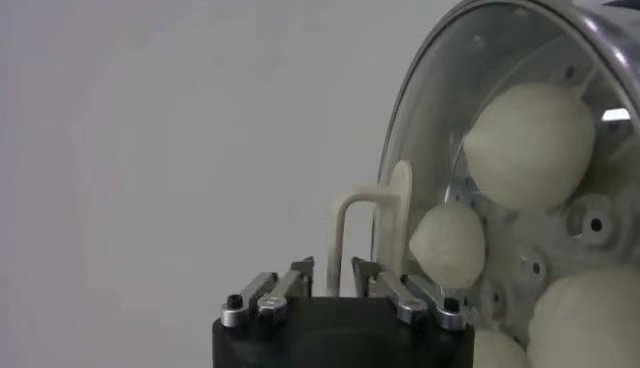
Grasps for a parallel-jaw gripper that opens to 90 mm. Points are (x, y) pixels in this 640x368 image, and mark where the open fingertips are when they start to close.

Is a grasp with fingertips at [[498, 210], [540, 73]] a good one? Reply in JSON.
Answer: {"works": true}

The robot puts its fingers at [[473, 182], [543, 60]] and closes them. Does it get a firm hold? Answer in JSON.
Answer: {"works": false, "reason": "slips"}

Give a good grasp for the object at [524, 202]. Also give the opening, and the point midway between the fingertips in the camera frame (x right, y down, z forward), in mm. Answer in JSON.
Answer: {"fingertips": [[510, 219], [538, 72]], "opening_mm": 87, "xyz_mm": [121, -22, 194]}

